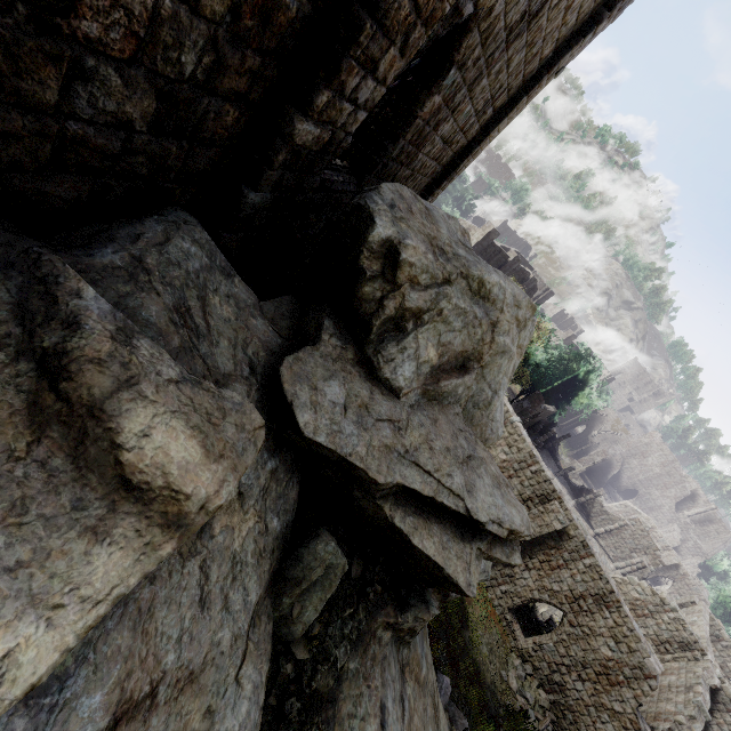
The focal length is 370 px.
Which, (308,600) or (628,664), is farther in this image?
(628,664)

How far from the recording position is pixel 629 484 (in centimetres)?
6644

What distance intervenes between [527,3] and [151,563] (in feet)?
30.7

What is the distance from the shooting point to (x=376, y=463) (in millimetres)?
4391

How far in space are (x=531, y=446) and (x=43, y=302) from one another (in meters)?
23.3

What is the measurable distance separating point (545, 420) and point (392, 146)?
145 feet

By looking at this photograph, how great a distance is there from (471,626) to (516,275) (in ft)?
116

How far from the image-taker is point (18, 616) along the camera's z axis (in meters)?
1.47

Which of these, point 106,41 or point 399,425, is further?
point 399,425

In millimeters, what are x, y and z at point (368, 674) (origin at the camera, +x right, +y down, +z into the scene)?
(36, 3867, 4574)

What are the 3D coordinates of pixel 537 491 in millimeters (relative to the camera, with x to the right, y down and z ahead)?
(9752, 7160, 20734)

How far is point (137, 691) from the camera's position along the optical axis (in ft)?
6.99

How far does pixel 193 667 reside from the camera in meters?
2.52

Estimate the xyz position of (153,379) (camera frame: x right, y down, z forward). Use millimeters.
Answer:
(-1252, 84, 2160)

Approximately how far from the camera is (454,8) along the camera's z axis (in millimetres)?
4793

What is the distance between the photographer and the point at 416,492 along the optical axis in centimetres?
487

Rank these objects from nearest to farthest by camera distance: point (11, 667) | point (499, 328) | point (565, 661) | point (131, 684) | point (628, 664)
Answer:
point (11, 667)
point (131, 684)
point (499, 328)
point (628, 664)
point (565, 661)

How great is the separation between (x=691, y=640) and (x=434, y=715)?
26.8 metres

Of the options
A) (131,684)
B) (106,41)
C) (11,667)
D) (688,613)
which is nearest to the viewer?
(11,667)

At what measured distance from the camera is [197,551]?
2746 mm

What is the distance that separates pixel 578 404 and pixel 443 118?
134 feet

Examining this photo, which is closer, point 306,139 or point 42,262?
point 42,262

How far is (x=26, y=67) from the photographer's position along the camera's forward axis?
2074 millimetres
